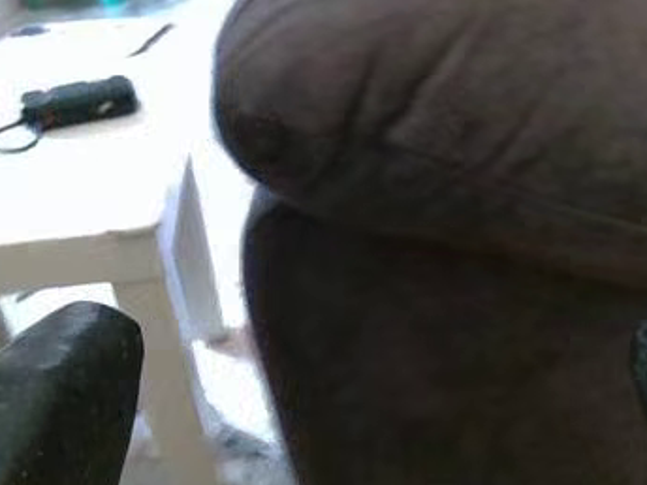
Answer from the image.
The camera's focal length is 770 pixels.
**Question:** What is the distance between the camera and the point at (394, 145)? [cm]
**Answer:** 26.7 centimetres

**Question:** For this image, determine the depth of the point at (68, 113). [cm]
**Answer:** 79.2 centimetres

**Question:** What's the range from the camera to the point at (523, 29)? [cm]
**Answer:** 26.1 centimetres

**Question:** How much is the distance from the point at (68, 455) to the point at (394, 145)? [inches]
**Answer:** 8.2 inches

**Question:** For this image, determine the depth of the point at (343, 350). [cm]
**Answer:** 36.9 centimetres

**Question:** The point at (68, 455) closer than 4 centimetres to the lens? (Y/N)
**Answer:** N

